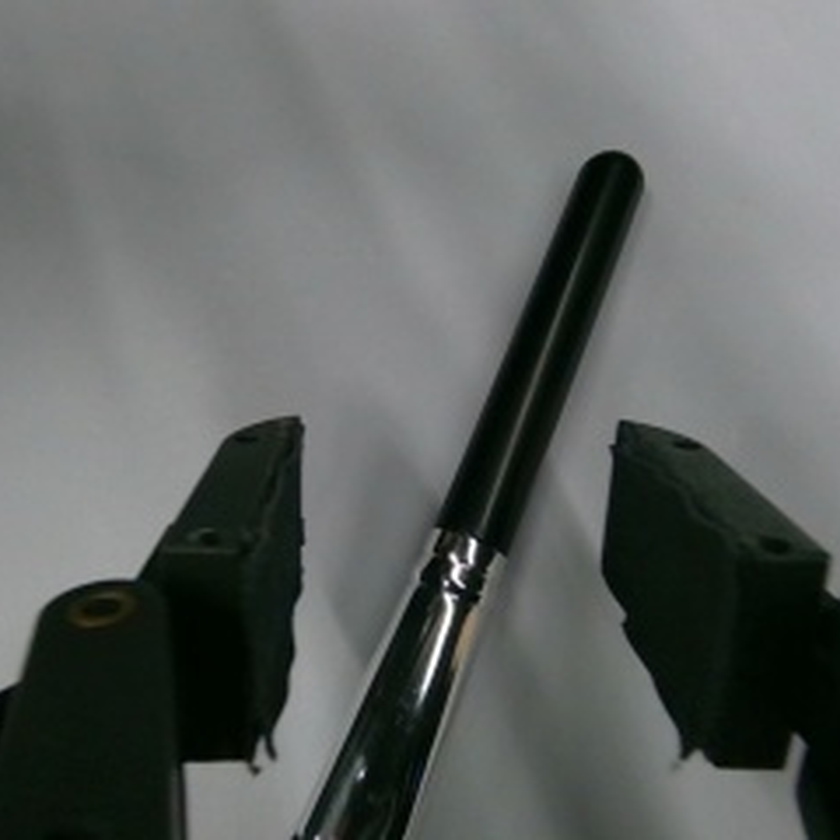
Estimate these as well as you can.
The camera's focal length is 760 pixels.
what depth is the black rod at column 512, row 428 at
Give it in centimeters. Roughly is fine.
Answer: 12 centimeters
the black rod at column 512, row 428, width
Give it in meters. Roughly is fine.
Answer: 0.01 meters
